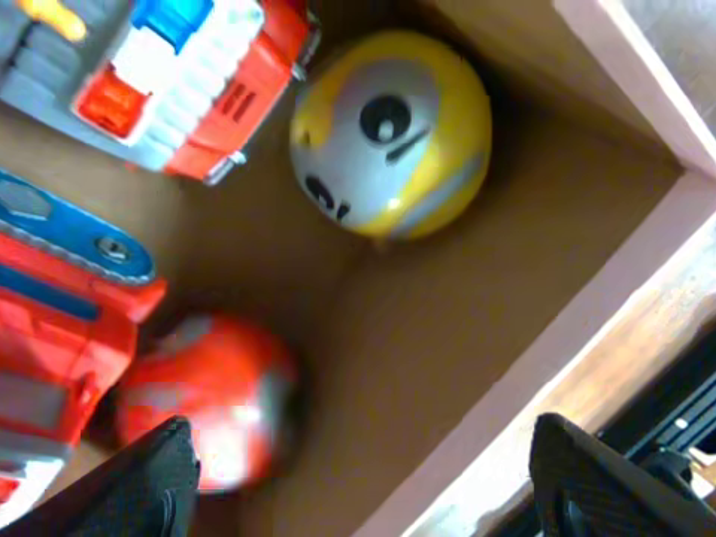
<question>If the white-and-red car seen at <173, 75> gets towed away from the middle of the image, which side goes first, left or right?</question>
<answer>left</answer>
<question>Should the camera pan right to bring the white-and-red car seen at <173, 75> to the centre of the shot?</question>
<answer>no</answer>
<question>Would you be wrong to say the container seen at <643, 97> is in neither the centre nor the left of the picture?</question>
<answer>no</answer>
